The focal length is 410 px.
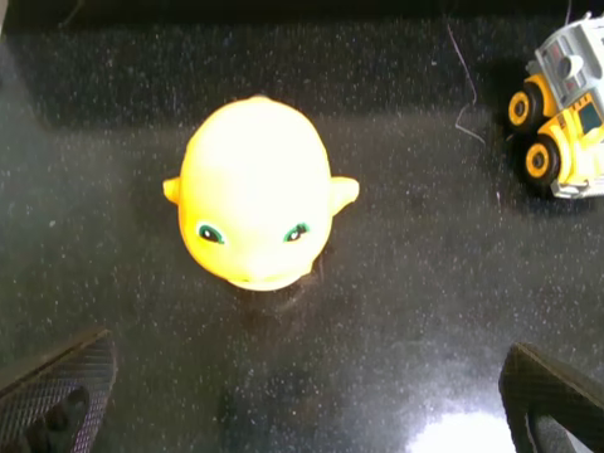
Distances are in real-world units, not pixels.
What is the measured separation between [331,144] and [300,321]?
0.422ft

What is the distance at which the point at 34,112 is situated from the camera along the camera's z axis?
299 mm

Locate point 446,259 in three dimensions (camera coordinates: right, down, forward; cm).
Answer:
(9.4, 2.2, 27.0)

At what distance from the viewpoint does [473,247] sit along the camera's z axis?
0.898 feet

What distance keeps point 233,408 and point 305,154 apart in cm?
16.4

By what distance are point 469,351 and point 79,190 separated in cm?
27.8

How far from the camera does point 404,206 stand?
28.2 centimetres

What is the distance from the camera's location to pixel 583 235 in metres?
0.28

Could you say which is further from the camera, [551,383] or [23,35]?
[23,35]

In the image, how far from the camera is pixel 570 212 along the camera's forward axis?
28.6cm

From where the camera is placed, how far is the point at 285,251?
14.0 centimetres

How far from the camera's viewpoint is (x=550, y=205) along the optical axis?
286mm

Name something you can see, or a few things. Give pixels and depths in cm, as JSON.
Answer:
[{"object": "toy truck", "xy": [590, 107], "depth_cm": 24.4}]

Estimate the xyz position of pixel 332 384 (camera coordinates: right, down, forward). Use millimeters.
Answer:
(18, 93, 240)

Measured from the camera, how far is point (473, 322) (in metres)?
0.26

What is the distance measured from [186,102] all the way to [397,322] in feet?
0.72

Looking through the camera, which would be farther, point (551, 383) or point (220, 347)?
point (220, 347)
